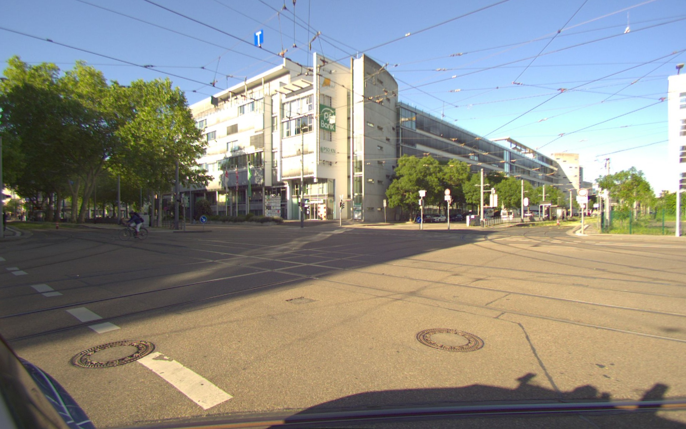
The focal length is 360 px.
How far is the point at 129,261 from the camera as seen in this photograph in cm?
1082

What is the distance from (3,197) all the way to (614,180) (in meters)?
45.4

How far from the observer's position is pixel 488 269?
9285 millimetres

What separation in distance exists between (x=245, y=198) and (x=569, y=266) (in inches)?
2507

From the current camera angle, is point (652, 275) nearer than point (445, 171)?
Yes

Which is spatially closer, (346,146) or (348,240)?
(348,240)

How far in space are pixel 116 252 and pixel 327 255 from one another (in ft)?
27.3

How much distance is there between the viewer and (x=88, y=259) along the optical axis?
11570 mm

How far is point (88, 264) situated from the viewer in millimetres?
10455

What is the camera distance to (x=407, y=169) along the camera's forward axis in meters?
53.4

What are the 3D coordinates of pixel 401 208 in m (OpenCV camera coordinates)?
(11.59, -0.78, 64.57)

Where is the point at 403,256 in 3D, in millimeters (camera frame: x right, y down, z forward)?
(2208, 1411, 11978)

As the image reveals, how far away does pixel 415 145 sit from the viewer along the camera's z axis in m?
68.4

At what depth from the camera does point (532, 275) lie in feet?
27.3

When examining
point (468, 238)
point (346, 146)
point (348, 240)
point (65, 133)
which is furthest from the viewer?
point (346, 146)

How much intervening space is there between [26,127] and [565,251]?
5816cm

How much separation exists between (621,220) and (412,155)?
3158cm

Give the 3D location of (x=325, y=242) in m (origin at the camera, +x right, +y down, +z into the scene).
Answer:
(-0.63, 1.44, 18.29)

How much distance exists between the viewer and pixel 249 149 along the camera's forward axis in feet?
220

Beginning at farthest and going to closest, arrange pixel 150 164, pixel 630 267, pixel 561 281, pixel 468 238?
pixel 150 164 > pixel 468 238 > pixel 630 267 > pixel 561 281

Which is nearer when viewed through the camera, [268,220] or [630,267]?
[630,267]

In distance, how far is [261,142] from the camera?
64.6 m

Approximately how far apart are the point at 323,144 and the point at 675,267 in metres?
47.9
